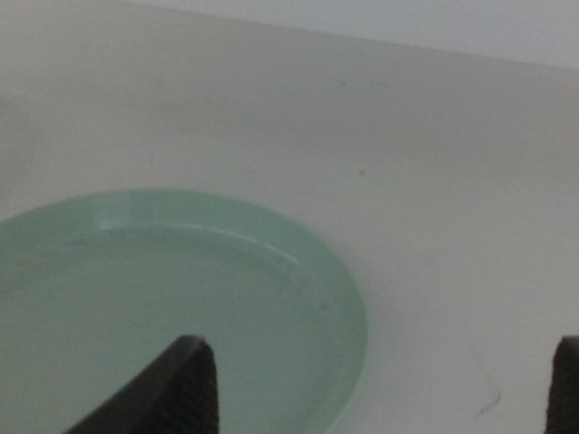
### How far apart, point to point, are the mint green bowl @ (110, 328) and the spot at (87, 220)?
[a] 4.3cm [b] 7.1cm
b

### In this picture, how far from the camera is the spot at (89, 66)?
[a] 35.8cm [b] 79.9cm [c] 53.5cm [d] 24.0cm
c

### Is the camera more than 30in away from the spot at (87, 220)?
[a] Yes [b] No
b

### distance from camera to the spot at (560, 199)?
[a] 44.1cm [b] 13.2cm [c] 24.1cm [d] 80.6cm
a

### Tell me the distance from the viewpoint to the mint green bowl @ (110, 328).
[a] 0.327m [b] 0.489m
a

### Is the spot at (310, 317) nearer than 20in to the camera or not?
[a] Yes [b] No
a

